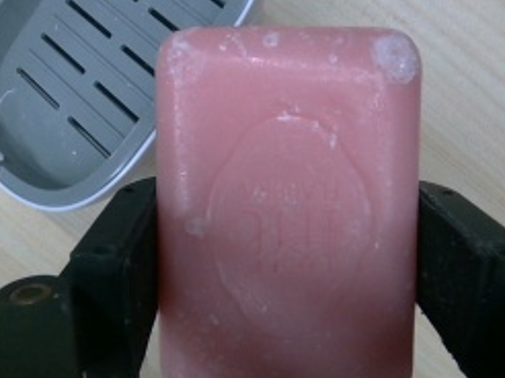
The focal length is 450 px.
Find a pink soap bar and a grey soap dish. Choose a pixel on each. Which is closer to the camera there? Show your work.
Pink soap bar: pixel (288, 103), depth ≈ 8.1 cm
Grey soap dish: pixel (50, 13), depth ≈ 16.8 cm
Compare the depths: 8.1 < 16.8
Closer: pink soap bar
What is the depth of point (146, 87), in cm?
15.7
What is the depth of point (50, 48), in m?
0.167
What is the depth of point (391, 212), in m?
0.083
